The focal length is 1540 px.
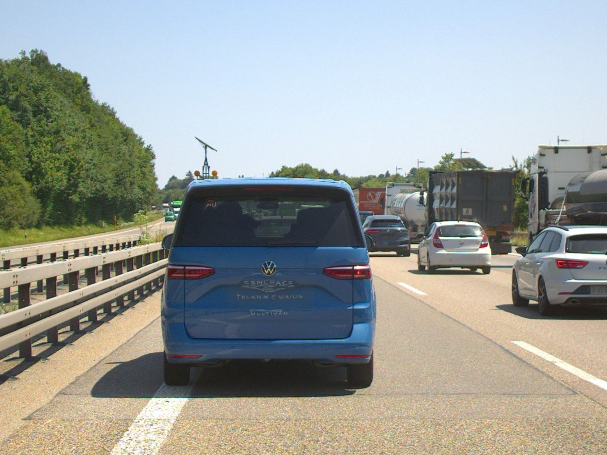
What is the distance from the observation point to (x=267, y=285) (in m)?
12.8

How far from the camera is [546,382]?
14275 millimetres

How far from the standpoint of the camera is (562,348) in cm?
1810

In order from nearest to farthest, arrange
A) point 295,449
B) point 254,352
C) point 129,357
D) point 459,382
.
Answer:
point 295,449
point 254,352
point 459,382
point 129,357

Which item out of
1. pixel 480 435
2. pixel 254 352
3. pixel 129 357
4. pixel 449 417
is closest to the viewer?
pixel 480 435

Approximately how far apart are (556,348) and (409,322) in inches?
170

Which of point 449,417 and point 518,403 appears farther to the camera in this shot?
point 518,403

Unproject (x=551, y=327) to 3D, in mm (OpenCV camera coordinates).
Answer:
(3422, 1378, 21268)

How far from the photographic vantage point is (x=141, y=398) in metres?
13.0

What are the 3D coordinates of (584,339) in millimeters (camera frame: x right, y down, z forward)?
(3565, 1410, 19535)

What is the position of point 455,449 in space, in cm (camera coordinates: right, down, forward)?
(101, 146, 1020)

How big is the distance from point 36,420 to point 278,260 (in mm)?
2507

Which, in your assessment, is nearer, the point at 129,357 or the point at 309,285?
the point at 309,285

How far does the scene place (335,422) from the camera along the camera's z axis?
1147 cm

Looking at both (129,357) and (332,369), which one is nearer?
(332,369)

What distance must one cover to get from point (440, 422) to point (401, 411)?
2.35 feet

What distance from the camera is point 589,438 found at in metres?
10.7

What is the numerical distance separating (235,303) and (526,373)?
371 cm

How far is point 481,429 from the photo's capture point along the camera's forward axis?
11143 mm

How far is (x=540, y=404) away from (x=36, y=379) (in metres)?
4.83

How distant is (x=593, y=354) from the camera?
1733cm

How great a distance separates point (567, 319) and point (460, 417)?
11.8m

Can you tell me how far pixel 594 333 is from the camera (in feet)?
66.6
